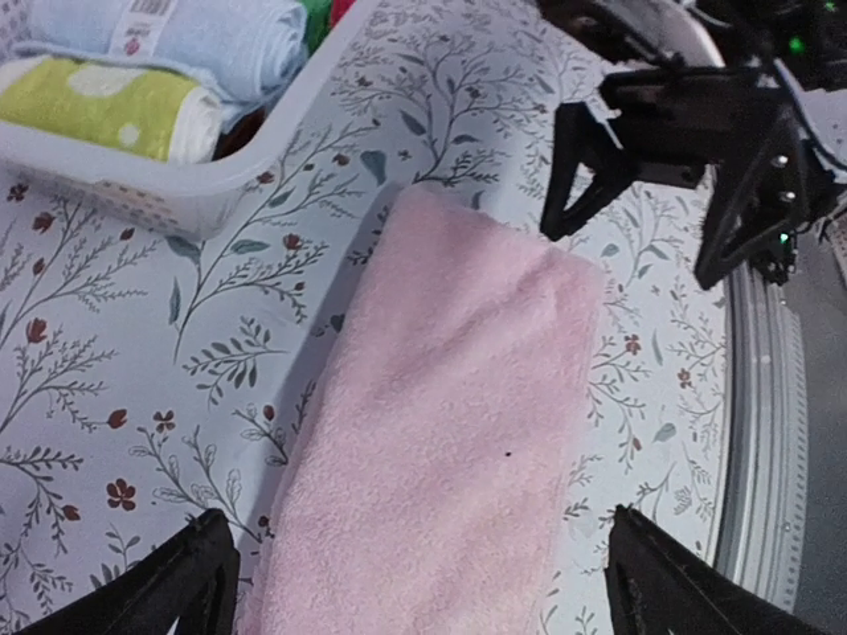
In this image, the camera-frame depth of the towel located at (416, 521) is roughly 8 inches.
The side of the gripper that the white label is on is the left.
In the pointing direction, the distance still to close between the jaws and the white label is 6 inches.
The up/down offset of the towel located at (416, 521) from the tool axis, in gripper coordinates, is 4 inches down.
